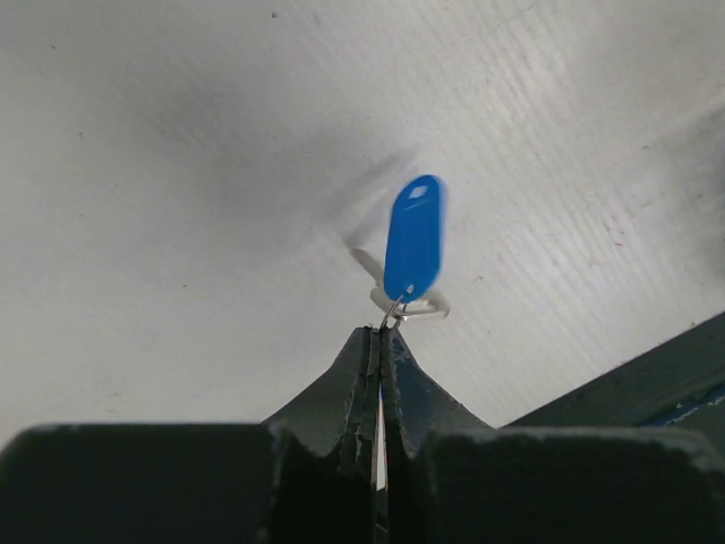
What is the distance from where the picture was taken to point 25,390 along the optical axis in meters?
0.231

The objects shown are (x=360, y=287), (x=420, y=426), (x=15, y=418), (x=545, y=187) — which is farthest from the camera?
(x=15, y=418)

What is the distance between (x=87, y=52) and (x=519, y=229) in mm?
162

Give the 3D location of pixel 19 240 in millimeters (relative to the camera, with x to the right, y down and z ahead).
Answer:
(-129, -12, 190)

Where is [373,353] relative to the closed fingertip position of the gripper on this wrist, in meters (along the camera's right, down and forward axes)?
(-0.003, 0.000, -0.032)

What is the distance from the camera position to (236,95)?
164 mm

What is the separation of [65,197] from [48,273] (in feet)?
0.119

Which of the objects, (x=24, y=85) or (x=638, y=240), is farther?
(x=638, y=240)

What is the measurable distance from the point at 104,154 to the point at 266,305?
82 millimetres

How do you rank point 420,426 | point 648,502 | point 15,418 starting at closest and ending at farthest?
point 648,502, point 420,426, point 15,418

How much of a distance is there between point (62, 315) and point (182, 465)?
0.688 feet

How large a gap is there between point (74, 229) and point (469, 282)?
15.6cm

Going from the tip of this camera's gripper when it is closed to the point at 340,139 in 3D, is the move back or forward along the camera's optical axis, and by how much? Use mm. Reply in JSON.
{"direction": "forward", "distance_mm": 24}

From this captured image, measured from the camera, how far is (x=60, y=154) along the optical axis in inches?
6.80

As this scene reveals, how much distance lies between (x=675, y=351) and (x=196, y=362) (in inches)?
9.19

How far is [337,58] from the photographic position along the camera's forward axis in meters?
0.159

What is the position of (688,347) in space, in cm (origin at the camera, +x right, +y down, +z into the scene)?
(16.4, 3.8, 23.7)

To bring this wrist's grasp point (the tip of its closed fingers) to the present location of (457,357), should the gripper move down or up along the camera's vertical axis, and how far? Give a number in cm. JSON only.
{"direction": "down", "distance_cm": 2.1}

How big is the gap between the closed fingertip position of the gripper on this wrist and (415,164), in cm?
6.8

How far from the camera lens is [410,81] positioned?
0.163 meters

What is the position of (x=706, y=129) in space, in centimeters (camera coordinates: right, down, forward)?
(12.8, -5.3, 17.6)

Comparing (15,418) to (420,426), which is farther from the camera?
(15,418)

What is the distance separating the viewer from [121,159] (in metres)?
0.174

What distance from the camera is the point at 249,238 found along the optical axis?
193mm

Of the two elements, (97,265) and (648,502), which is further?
(97,265)

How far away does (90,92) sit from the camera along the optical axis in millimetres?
162

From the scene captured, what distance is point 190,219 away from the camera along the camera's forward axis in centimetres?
18.8
